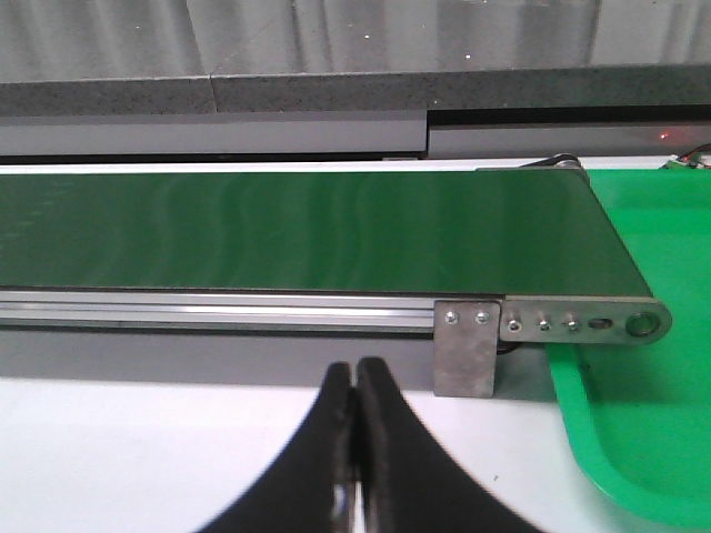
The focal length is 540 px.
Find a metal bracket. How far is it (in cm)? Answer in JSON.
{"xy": [467, 350], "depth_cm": 29.6}
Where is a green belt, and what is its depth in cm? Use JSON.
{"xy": [290, 228], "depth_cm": 35.2}
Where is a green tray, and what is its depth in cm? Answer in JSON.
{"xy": [650, 411], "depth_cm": 29.6}
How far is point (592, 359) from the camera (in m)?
0.33
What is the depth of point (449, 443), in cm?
29.2
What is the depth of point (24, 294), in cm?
31.4
